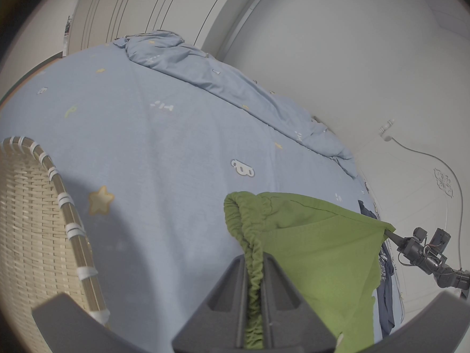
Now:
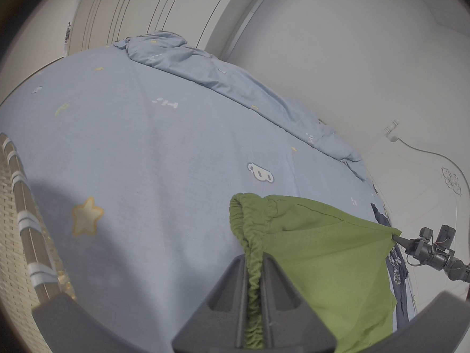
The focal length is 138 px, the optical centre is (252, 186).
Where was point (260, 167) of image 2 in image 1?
[243, 163]
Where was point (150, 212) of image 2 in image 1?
[149, 197]
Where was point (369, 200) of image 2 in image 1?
[357, 197]
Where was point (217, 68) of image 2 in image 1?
[212, 68]
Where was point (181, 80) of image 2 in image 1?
[177, 82]
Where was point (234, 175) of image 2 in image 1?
[218, 170]
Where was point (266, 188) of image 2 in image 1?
[246, 182]
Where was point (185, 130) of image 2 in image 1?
[179, 131]
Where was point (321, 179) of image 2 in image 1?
[304, 175]
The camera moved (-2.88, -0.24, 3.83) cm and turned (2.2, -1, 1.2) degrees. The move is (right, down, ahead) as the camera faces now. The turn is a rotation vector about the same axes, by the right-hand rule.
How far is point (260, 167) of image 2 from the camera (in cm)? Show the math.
Match in image 1: (243, 163)
Lens distortion: small
With the camera's turn undone = (243, 163) rotated by (-2.2, 1, -1.2) degrees = (245, 169)
Disparity in x = 245 − 260 = -15 px
Pixels from centre = 245 − 252 = -7 px
Depth = (focal length × move right − pixels from centre × move ahead) ÷ disparity = (138 × (-2.88) − (-7) × 3.83) ÷ (-15) = (-397.44 − (-26.81)) ÷ (-15) = -370.63 ÷ (-15) = 24.7 cm
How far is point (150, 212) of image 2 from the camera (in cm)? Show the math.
Match in image 1: (149, 197)
Lens distortion: too large to triangulate
Estimated depth ≈ 11.0 cm
